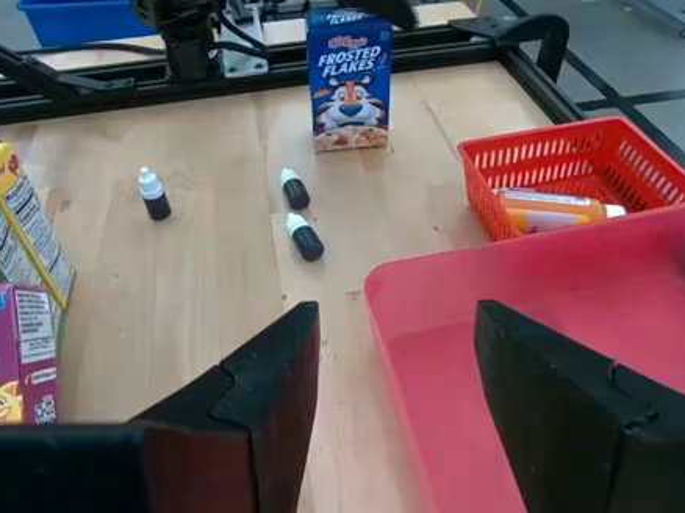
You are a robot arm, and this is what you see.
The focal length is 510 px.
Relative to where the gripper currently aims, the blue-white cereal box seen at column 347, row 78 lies ten millimetres to the left and twenty-seven millimetres up.
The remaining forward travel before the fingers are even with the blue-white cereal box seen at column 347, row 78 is three hundred sixty-eight millimetres.
